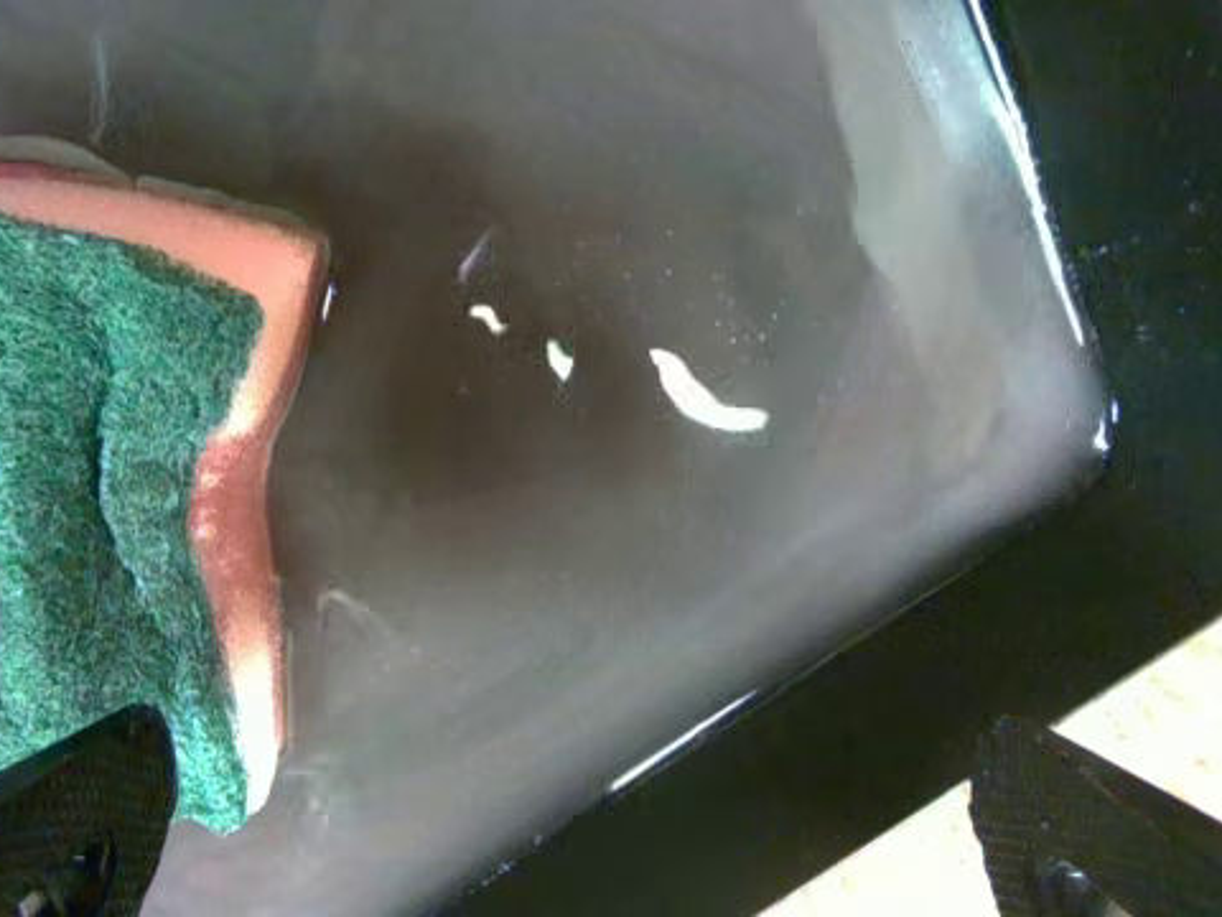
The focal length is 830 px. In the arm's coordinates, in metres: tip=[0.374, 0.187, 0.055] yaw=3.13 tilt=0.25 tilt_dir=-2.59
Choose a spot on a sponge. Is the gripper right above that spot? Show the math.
Sponge: at (82, 306)
Spot straight below the gripper: (504, 553)
Error right in the picture ~ -0.053 m
Error up in the picture ~ 0.048 m
Picture right, in the arm's axes = (cos(yaw), sin(yaw)) = (cos(3.13), sin(3.13)) = (-1.000, 0.012)
Picture up, in the arm's axes = (-sin(yaw), cos(yaw)) = (-0.012, -1.000)
Move = error right * picture right + error up * picture up = -0.053 * (-1.000, 0.012) + 0.048 * (-0.012, -1.000) = (0.052, -0.049) m
New position = tip + move = (0.374, 0.187) + (0.052, -0.049) = (0.426, 0.138) m
Distance to move = sqrt(0.052**2 + (-0.049)**2) = 0.071 m
Lined up (within 0.02 m)? 0.071 >= 0.02, so no
